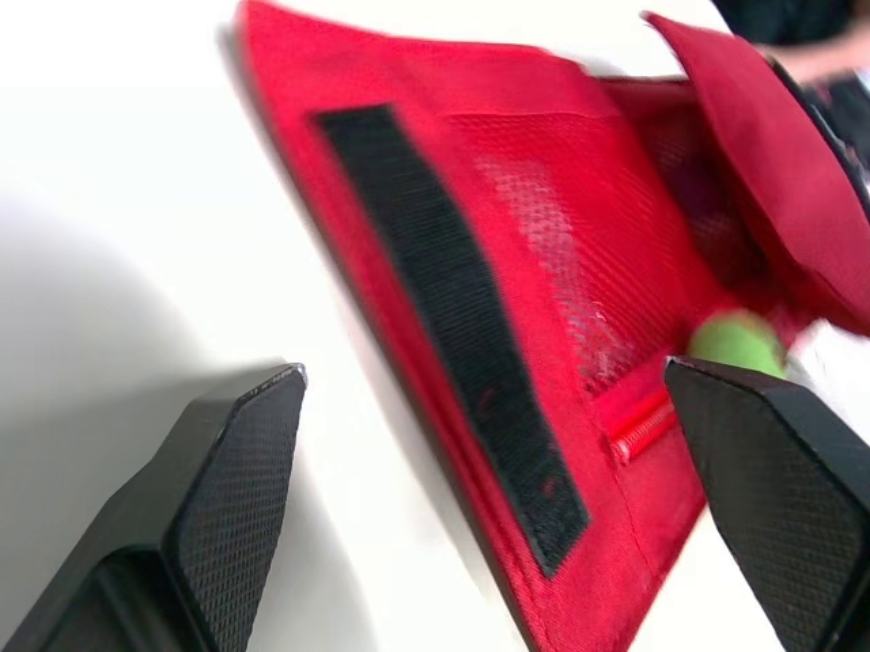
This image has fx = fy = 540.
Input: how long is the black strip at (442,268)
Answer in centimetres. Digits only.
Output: 10.9
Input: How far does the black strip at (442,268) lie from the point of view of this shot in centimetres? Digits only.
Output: 11.7
